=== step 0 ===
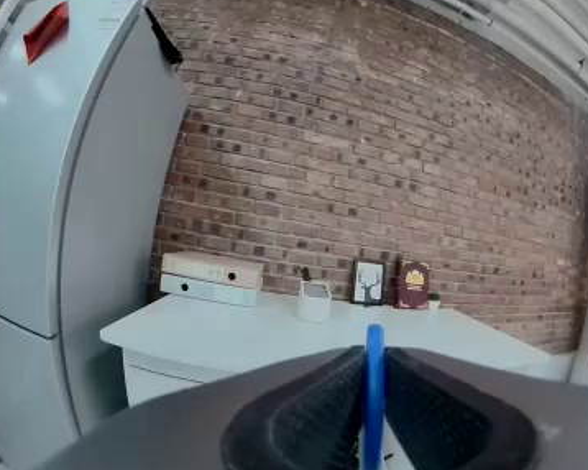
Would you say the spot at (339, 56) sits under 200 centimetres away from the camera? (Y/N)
Y.

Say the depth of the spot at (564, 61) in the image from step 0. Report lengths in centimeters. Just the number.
93.8

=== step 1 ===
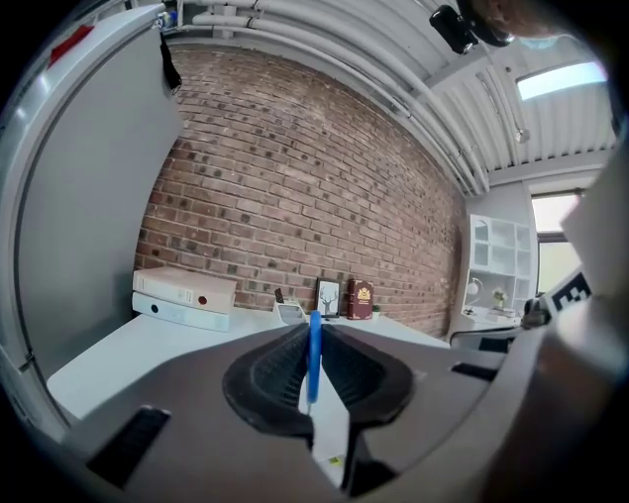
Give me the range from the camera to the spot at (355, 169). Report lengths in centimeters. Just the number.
89.2

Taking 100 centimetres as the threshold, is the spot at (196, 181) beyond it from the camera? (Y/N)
N.

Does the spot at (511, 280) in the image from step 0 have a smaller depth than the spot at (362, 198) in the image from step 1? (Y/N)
N.

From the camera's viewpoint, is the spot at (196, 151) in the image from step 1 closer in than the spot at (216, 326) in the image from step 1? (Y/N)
N.

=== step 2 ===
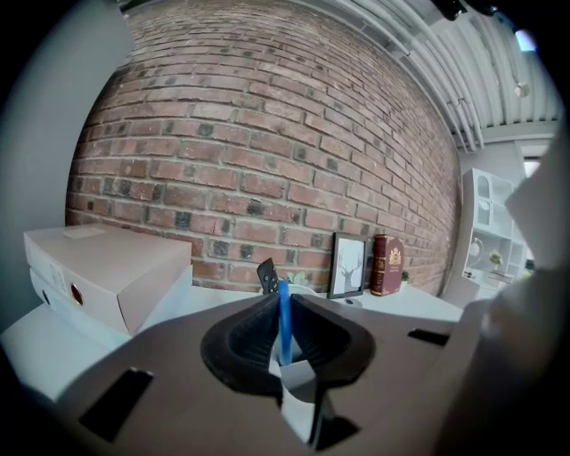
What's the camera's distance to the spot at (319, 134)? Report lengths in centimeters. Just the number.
35.6

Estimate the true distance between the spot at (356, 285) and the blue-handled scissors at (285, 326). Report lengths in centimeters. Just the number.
41.6

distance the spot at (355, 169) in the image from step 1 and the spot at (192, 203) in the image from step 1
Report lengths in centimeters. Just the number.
94.5

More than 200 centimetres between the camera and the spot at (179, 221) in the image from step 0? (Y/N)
N.

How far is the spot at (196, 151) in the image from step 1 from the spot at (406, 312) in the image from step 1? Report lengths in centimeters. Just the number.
179.9

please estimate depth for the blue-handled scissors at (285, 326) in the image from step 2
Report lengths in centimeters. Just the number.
9.4

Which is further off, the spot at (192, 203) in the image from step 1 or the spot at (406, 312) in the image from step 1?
spot at (406, 312) in the image from step 1

